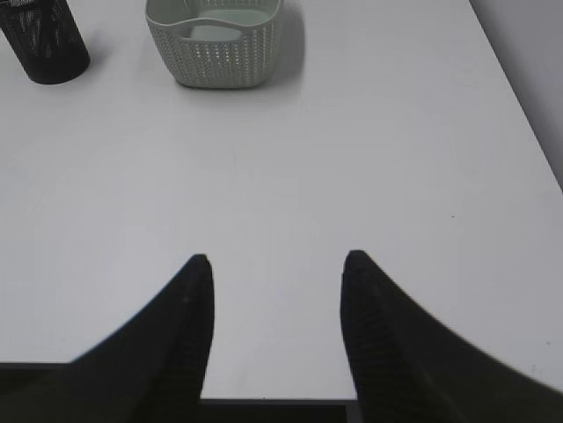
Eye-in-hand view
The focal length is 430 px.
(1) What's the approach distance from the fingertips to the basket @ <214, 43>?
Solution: roughly 38.2 centimeters
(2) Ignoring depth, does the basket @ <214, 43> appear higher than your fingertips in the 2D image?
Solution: yes
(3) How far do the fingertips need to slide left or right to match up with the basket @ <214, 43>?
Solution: 6.1 centimeters to the left
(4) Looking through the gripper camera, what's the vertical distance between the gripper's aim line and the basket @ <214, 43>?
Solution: 3.0 centimeters up
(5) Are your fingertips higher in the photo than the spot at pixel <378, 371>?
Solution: yes
